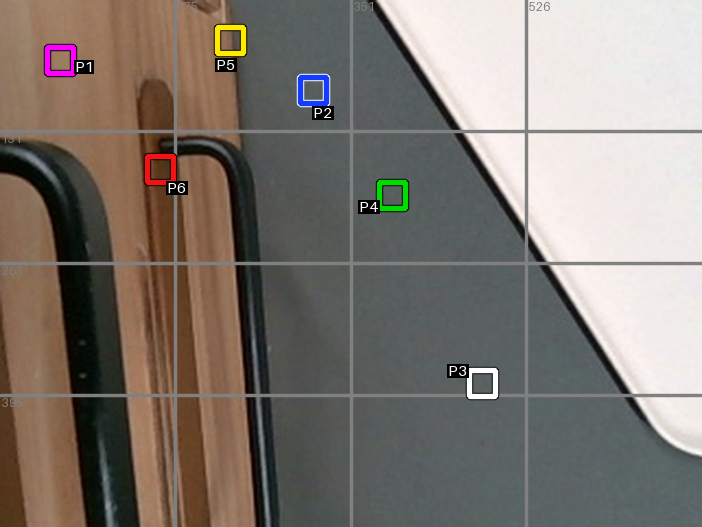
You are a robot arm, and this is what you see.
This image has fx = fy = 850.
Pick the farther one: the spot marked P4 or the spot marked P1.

the spot marked P4

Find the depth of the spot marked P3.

approx. 43.3 centimeters

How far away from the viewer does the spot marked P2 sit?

approx. 42.3 centimeters

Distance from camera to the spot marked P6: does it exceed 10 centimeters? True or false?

true

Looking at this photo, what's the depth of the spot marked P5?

approx. 41.8 centimeters

